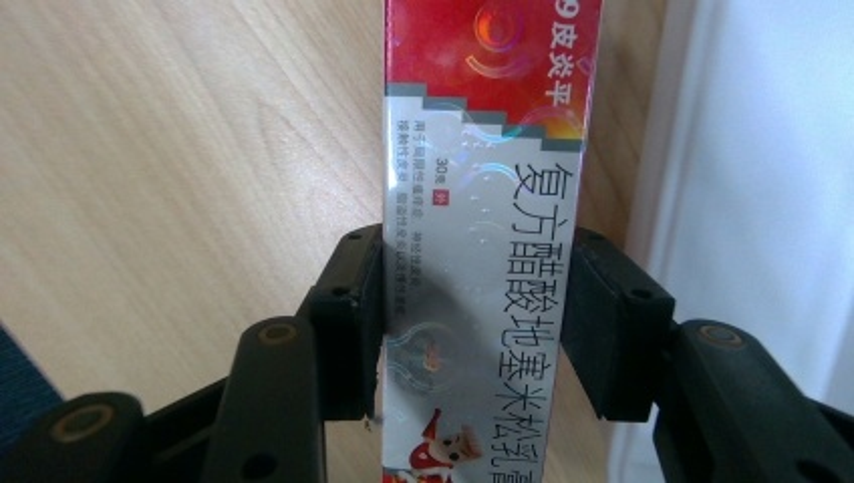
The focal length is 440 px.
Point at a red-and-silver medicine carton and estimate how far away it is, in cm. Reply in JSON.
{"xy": [490, 61], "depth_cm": 7.7}
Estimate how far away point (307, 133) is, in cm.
13.6
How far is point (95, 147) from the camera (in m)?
0.140
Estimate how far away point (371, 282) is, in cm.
8.2
